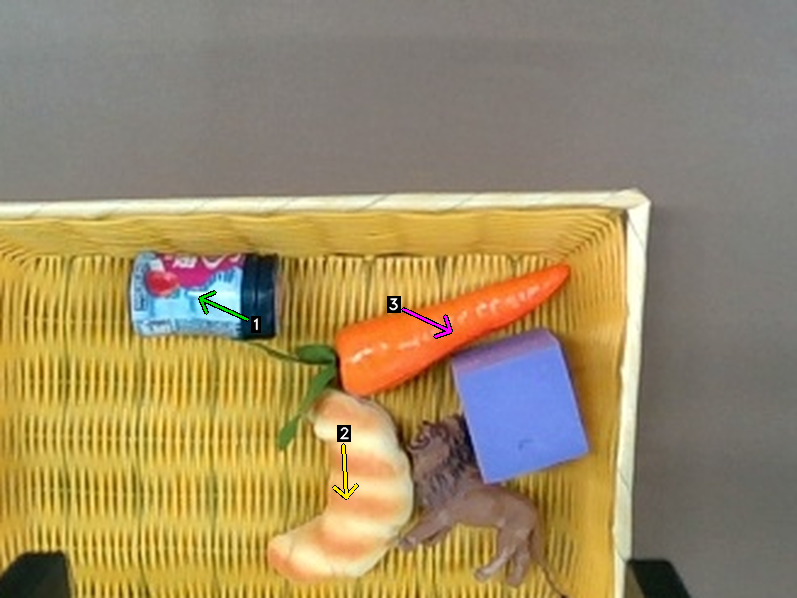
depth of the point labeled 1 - 50.7cm
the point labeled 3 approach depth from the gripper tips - 36.2cm
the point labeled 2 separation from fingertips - 38.5cm
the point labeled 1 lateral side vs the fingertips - left
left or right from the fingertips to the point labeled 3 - right
